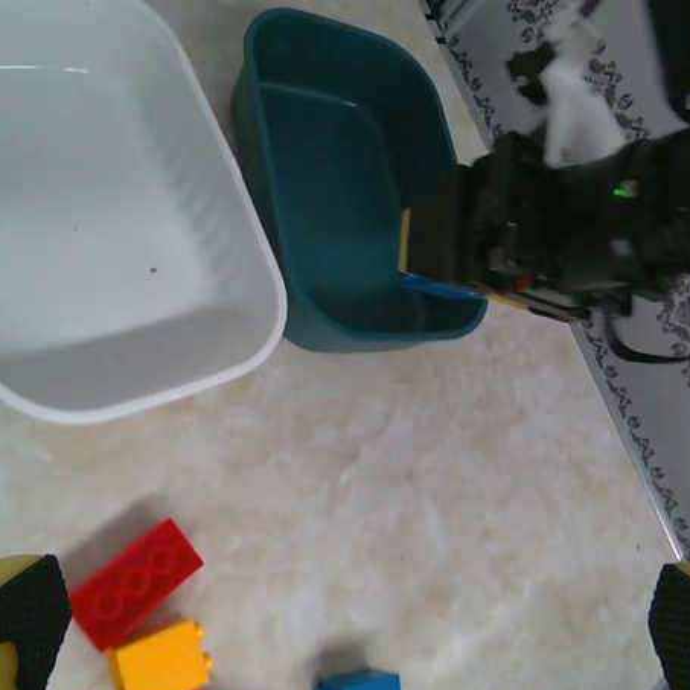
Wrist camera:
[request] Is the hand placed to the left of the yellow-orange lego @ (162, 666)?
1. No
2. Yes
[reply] 1.
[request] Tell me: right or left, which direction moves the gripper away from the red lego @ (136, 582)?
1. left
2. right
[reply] 2.
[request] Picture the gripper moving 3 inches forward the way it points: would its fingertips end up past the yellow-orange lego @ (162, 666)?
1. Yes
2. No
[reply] 2.
